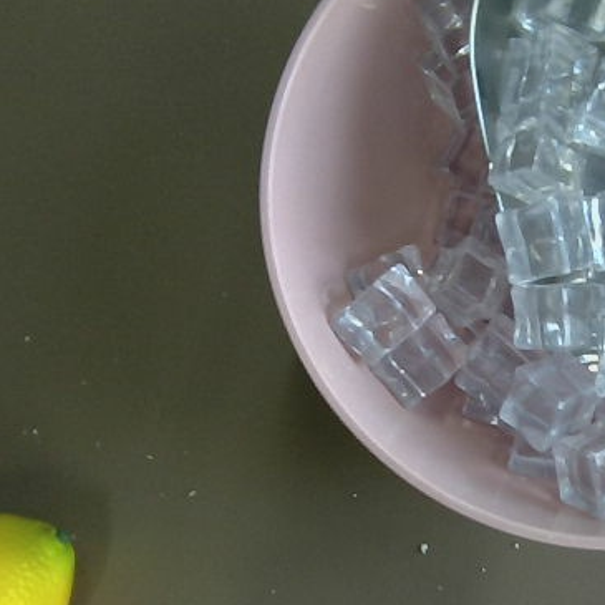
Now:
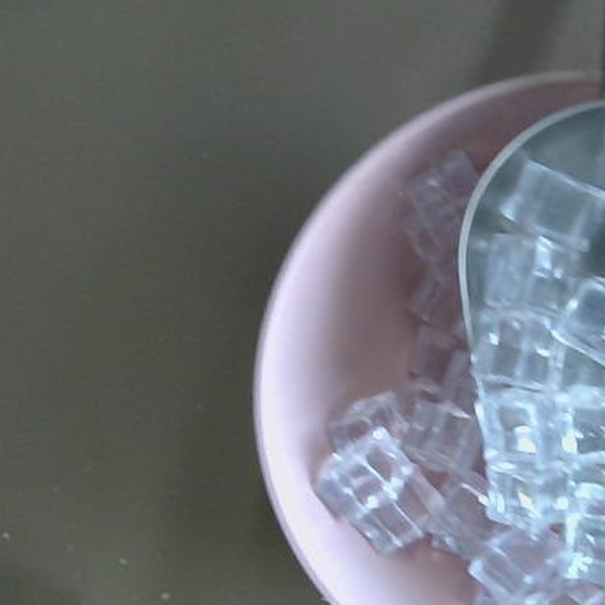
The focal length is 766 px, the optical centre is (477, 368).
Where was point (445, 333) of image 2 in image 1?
[471, 194]
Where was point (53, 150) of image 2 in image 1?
[80, 44]
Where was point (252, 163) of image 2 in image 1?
[273, 43]
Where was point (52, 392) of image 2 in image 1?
[79, 284]
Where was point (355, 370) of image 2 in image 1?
[374, 224]
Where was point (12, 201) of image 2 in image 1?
[41, 97]
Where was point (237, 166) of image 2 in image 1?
[258, 48]
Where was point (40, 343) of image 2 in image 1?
[68, 237]
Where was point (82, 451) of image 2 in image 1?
[108, 344]
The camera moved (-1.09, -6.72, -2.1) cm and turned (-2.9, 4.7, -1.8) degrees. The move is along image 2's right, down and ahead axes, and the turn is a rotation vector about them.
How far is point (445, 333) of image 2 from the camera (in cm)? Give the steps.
In image 1: (471, 194)
Lens distortion: small
With the camera's turn undone = (471, 194) rotated by (2.9, -4.7, 1.8) degrees = (414, 151)
Shift in y = 151 - 333 = -182 px
Pixels from centre = 151 - 368 = -217 px
Depth = (focal length * move down - pixels from centre * move ahead) / shift = (766 * (-6.72) - (-217) * (-2.1)) / (-182) = (-5147.52 - 455.7) / (-182) = -5603.22 / (-182) = 30.8 cm
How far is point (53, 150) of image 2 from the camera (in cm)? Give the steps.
In image 1: (80, 44)
Lens distortion: small
With the camera's turn undone = (80, 44) rotated by (2.9, -4.7, 1.8) degrees = (-3, -34)
Shift in y = -34 - 150 = -184 px
Pixels from centre = -34 - 368 = -402 px
Depth = (focal length * move down - pixels from centre * move ahead) / shift = (766 * (-6.72) - (-402) * (-2.1)) / (-184) = (-5147.52 - 844.2) / (-184) = -5991.72 / (-184) = 32.6 cm
